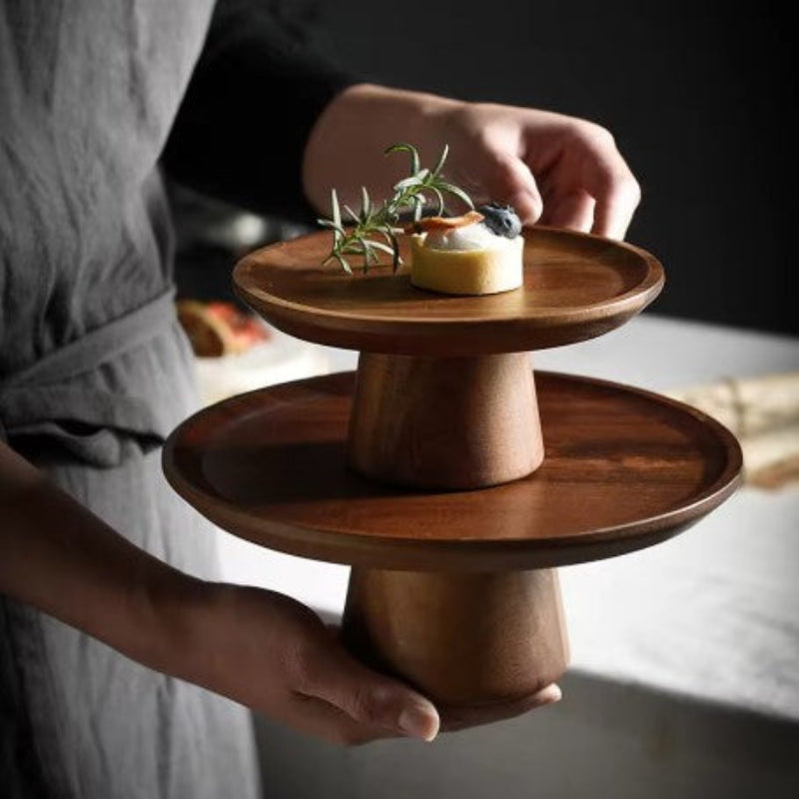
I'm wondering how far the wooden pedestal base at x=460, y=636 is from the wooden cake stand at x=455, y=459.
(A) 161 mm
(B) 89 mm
B

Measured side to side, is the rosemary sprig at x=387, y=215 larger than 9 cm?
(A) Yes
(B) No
B

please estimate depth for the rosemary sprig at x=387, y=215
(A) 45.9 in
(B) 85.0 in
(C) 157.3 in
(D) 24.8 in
A

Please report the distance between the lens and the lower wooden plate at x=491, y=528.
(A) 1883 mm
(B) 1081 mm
B

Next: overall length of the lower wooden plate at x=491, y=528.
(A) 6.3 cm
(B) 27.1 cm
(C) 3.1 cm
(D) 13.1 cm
B

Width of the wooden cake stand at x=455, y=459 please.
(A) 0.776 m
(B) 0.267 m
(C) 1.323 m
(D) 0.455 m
B

